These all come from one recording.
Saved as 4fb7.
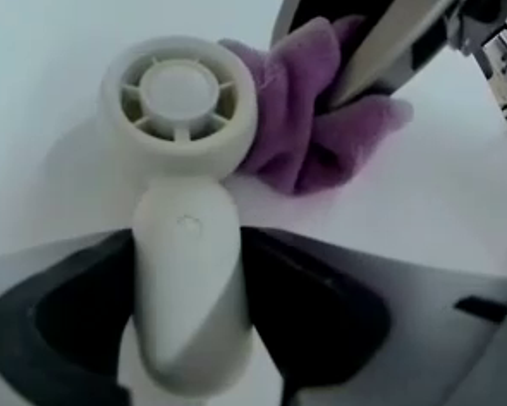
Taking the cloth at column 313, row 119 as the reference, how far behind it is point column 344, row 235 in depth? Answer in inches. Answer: 1.3 inches.
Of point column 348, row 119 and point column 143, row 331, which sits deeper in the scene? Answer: Point column 348, row 119.
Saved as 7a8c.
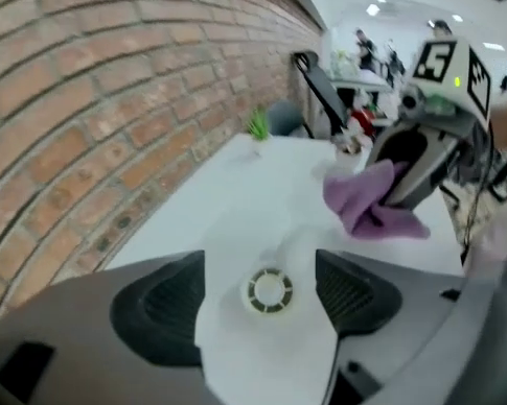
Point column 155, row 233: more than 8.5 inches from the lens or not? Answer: Yes.
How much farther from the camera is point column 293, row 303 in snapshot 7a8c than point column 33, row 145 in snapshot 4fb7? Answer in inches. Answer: 3.3 inches.
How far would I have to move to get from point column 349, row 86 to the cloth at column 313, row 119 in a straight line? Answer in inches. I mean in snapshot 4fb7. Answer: 0.9 inches.
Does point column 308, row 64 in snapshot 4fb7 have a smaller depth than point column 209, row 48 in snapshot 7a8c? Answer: Yes.
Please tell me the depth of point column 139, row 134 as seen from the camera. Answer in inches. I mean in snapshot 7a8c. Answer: 10.1 inches.
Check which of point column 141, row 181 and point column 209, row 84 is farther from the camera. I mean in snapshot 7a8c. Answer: Point column 209, row 84.
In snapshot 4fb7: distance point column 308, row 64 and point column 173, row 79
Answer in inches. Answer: 2.4 inches.
